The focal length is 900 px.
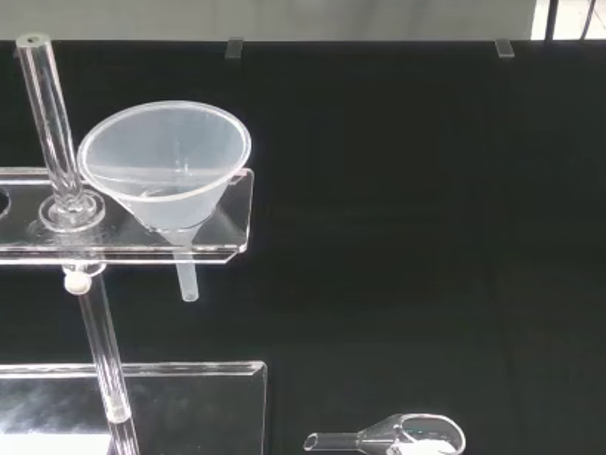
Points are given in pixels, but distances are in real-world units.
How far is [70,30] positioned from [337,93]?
1.952 ft

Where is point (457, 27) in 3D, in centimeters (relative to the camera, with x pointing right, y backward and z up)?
(23.7, -138.8, 30.8)

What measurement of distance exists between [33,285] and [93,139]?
283 mm

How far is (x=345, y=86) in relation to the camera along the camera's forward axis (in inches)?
38.44

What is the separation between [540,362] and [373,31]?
835mm

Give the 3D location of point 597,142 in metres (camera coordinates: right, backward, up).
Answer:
(0.292, -0.887, 0.084)

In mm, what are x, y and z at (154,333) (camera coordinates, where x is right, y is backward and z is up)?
(-113, -692, -81)

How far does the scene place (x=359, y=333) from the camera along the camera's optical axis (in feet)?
2.259

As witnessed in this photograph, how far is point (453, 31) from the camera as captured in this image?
1393 millimetres

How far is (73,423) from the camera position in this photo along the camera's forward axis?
62.6 cm

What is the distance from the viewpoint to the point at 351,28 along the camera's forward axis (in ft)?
4.547

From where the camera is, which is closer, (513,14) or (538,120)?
(538,120)

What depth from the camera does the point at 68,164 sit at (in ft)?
1.624

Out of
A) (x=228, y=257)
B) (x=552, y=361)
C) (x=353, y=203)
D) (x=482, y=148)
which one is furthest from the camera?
(x=482, y=148)

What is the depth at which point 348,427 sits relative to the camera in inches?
24.35

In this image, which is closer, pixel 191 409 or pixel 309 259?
pixel 191 409

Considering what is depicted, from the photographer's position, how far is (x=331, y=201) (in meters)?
0.818

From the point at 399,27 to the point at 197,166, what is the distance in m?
0.943

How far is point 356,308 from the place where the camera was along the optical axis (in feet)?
2.330

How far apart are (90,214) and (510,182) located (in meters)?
0.457

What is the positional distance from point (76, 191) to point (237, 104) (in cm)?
46.1

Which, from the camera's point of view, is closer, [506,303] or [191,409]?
[191,409]

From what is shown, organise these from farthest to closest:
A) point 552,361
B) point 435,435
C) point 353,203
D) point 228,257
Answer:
point 353,203
point 552,361
point 435,435
point 228,257
